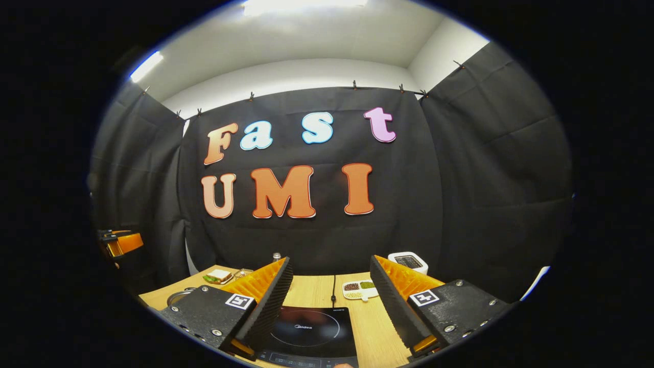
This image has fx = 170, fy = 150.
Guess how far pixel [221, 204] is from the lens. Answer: Pixel [221, 204] has a depth from the camera of 82.9 cm.
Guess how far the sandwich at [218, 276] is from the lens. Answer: The sandwich at [218, 276] has a depth from the camera of 54.8 cm.
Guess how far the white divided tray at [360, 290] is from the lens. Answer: The white divided tray at [360, 290] has a depth from the camera of 53.0 cm.
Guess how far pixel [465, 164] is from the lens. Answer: Pixel [465, 164] has a depth from the camera of 66.6 cm.
